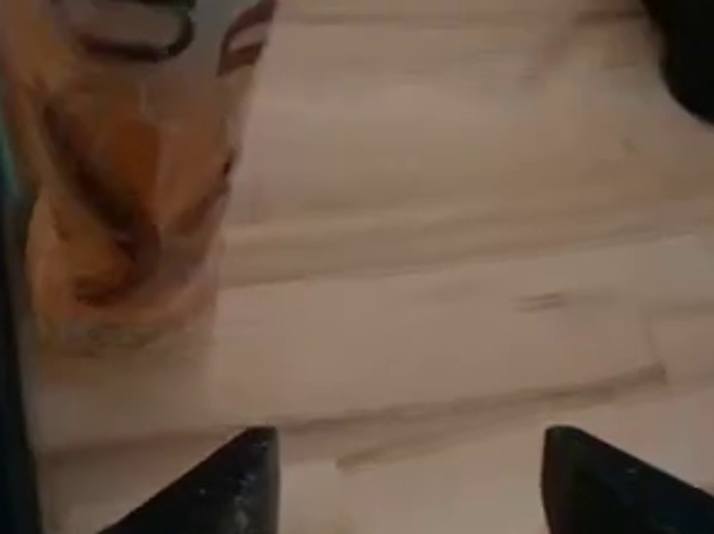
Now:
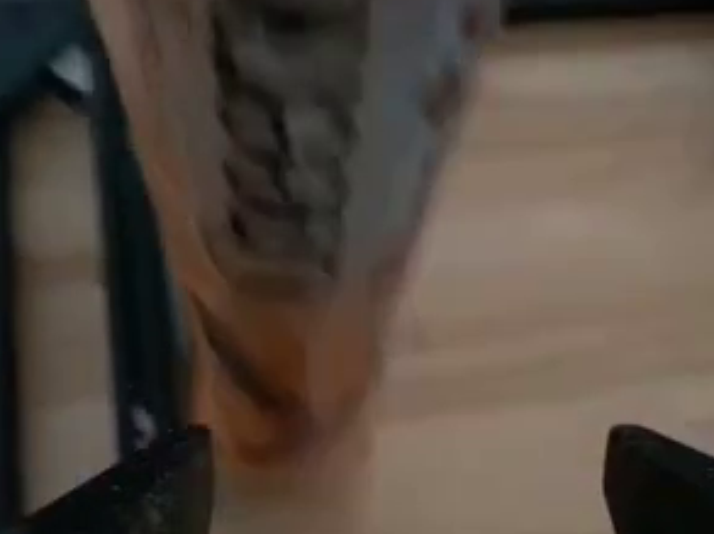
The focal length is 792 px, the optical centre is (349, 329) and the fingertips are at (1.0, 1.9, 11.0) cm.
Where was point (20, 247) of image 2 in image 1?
out of view
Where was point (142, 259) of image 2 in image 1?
out of view
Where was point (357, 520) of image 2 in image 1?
[201, 382]
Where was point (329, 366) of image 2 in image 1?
[182, 161]
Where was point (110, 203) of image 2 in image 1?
out of view
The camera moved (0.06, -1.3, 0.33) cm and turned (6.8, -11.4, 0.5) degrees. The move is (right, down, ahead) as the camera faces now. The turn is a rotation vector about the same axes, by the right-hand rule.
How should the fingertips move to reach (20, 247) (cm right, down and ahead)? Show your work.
Same point in image 1: out of view, so can't triangulate
Depth ≈ 28.9 cm
Right of the camera = (x - centre x) * depth / focal length = (20 - 349) * 28.9 / 792 = -12.0 cm
Down from the camera = (y - centre y) * depth / focal length = (247 - 329) * 28.9 / 792 = -3.0 cm
From the fingertips = (right, down, depth) - fingertips = (-12.0, -3.0, 28.9) - (1.0, 1.9, 11.0) = (-13.0, -4.9, 17.9) cm
Between the fingers? no
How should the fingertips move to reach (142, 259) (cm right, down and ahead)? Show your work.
Same point in image 1: out of view, so can't triangulate
Depth ≈ 28.4 cm
Right of the camera = (x - centre x) * depth / focal length = (142 - 349) * 28.4 / 792 = -7.4 cm
Down from the camera = (y - centre y) * depth / focal length = (259 - 329) * 28.4 / 792 = -2.5 cm
From the fingertips = (right, down, depth) - fingertips = (-7.4, -2.5, 28.4) - (1.0, 1.9, 11.0) = (-8.4, -4.4, 17.4) cm
Between the fingers? no
